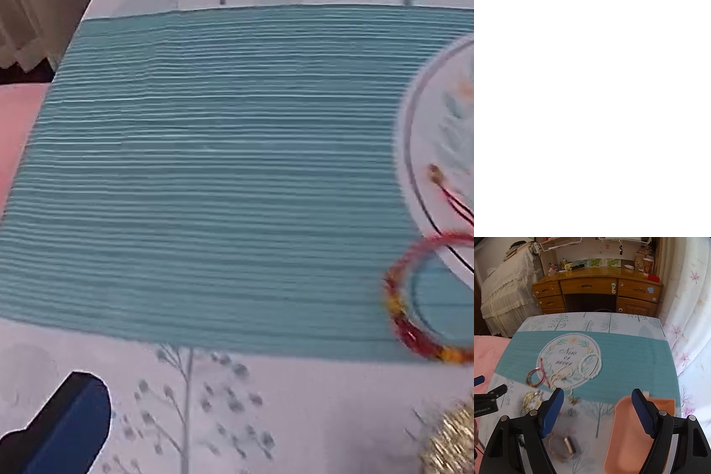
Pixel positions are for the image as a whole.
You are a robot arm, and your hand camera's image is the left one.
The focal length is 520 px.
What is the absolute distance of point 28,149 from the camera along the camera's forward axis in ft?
1.053

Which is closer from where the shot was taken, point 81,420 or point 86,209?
point 81,420

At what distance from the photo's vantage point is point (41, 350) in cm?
25.5

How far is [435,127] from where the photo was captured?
0.854 ft

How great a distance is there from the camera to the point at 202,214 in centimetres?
26.8

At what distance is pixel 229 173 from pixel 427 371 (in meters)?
0.143

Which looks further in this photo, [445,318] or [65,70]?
[65,70]

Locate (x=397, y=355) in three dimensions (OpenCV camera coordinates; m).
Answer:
(0.069, 0.053, 0.214)

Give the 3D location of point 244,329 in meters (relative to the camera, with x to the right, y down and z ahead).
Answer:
(0.003, 0.043, 0.236)

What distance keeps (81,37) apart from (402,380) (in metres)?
0.324

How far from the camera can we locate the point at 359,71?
0.947ft

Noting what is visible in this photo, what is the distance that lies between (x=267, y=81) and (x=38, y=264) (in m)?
0.171

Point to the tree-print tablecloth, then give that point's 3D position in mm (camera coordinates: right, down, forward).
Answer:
[253, 164], at (8, -39, 275)

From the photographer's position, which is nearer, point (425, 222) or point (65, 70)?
point (425, 222)

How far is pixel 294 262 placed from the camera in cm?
24.5

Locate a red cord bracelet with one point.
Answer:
(451, 302)

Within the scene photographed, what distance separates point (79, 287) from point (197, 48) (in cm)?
17.1

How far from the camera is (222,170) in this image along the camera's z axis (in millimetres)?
277

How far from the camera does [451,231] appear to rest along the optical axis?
23.3 centimetres
